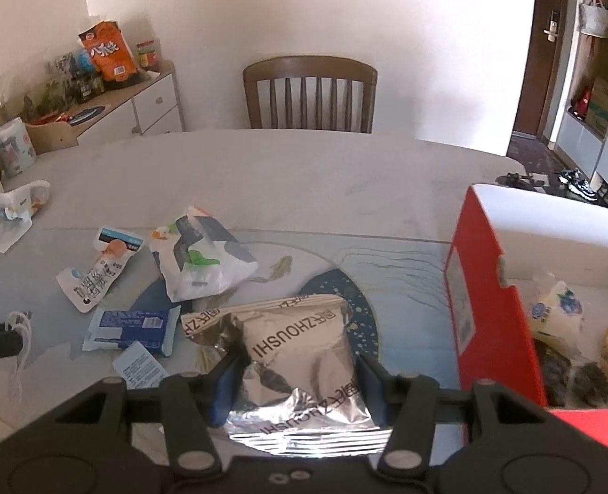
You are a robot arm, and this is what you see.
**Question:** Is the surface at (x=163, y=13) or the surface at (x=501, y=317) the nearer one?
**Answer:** the surface at (x=501, y=317)

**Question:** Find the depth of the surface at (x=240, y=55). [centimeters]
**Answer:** approximately 105.9 cm

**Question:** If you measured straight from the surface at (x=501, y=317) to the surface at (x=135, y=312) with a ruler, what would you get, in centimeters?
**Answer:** approximately 29.3 cm

